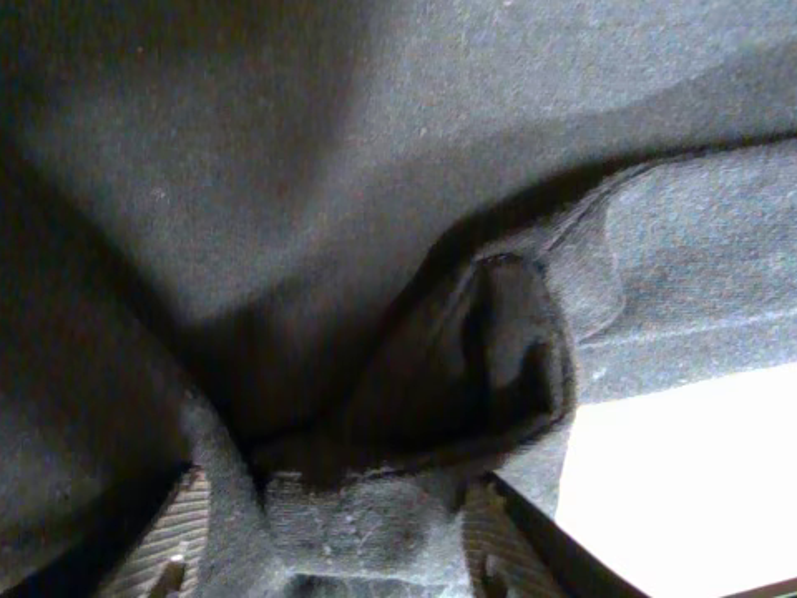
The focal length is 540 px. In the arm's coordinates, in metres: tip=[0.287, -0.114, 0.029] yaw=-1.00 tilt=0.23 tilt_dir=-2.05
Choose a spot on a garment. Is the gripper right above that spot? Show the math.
Garment: pixel (243, 235)
Where the gripper would land: (318, 358)
Error right in the image ≈ -0.013 m
Error up in the image ≈ 0.032 m
Image right, in the arm's axes = (cos(yaw), sin(yaw)) = (cos(-1.00), sin(-1.00)) = (0.540, -0.841)
Image up, in the arm's axes = (-sin(yaw), cos(yaw)) = (0.841, 0.540)
Move = error right × image right + error up × image up = -0.013 × (0.540, -0.841) + 0.032 × (0.841, 0.540) = (0.020, 0.028) m
Target = tip + move = (0.287, -0.114) + (0.020, 0.028) = (0.307, -0.086) m
Length of the move = √(0.020² + 0.028²) = 0.034 m
Lined up (within 0.02 m)? 0.034 ≥ 0.02, so no
